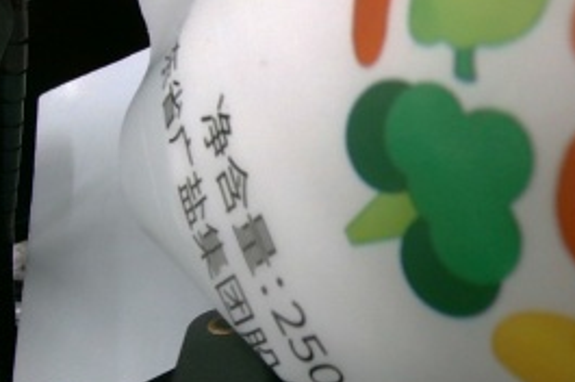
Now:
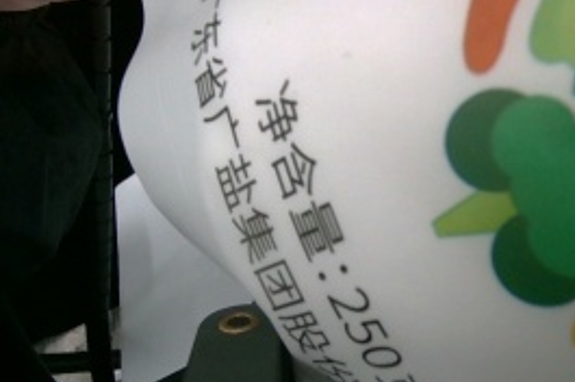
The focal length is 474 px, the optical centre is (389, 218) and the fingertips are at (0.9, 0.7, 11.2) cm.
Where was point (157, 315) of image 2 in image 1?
[71, 243]
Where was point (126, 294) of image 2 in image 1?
[38, 214]
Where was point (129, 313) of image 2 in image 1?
[37, 236]
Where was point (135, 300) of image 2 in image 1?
[47, 222]
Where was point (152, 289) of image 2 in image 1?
[70, 212]
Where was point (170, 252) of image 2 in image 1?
[94, 175]
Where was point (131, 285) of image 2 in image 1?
[44, 205]
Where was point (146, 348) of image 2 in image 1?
[54, 279]
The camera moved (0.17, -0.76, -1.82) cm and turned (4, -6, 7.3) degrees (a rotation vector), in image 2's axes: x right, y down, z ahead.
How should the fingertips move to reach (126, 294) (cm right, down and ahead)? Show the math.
Match in image 1: (38, 214)
Lens distortion: small, but there's too little parallax to triangulate reliably
Depth by eye ~ 27.1 cm
Right of the camera ~ -15.2 cm
Down from the camera ~ 4.4 cm
Offset = (right, down, depth) - fingertips = (-15.2, 4.4, 27.1) - (0.9, 0.7, 11.2) = (-16.1, 3.7, 15.9) cm
Between the fingers? no
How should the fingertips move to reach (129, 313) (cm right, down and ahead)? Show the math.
Match in image 1: (37, 236)
Lens distortion: small, but there's too little parallax to triangulate reliably
Depth by eye ~ 25.8 cm
Right of the camera ~ -14.3 cm
Down from the camera ~ 5.2 cm
Offset = (right, down, depth) - fingertips = (-14.3, 5.2, 25.8) - (0.9, 0.7, 11.2) = (-15.2, 4.5, 14.6) cm
Between the fingers? no
